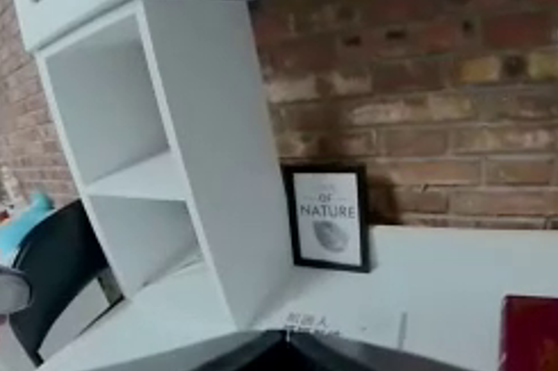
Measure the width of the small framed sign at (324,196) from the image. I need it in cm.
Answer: The small framed sign at (324,196): about 14.8 cm.
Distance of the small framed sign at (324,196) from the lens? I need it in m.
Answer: It's about 0.619 m away.
